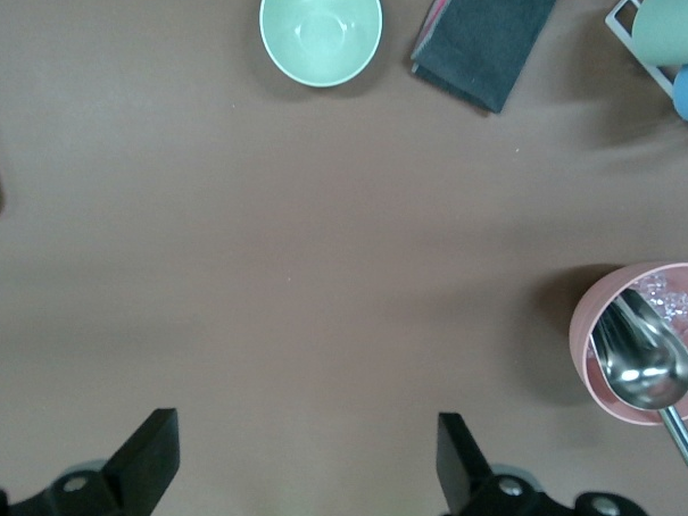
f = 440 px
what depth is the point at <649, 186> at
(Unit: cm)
53.3
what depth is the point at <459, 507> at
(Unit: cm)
11.3
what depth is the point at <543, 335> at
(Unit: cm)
57.6
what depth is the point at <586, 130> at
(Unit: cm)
51.4
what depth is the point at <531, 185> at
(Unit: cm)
52.7
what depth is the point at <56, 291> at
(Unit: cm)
53.6
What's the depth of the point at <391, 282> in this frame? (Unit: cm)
55.0
